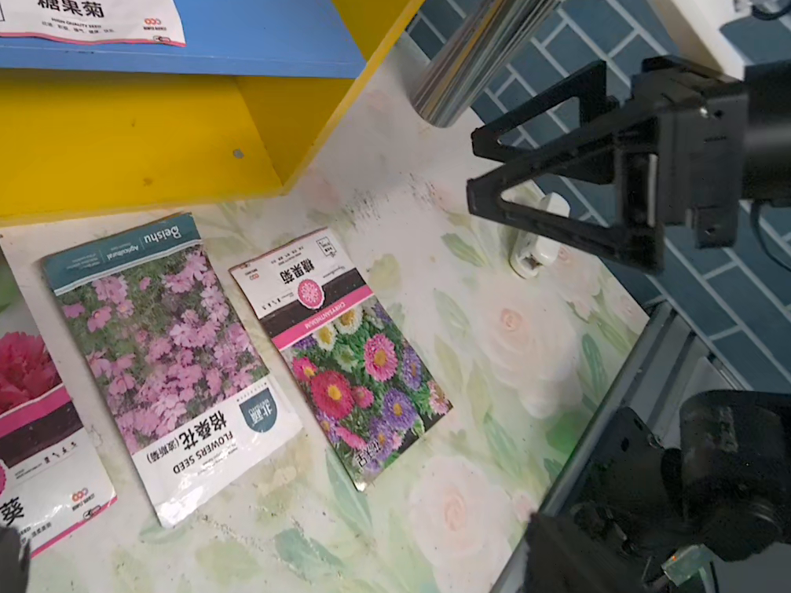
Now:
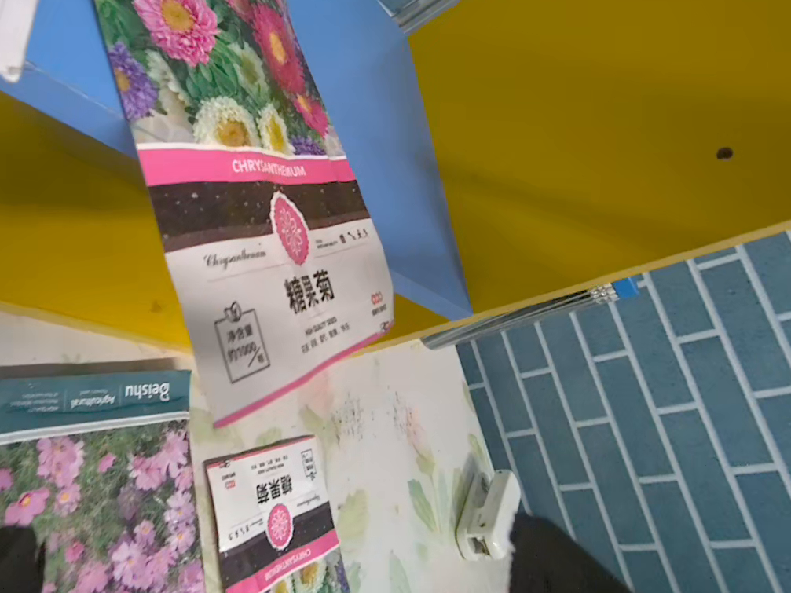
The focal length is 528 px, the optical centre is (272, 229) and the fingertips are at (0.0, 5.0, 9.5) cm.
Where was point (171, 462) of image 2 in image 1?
[195, 271]
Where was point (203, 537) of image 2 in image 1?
[240, 312]
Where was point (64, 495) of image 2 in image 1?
[121, 307]
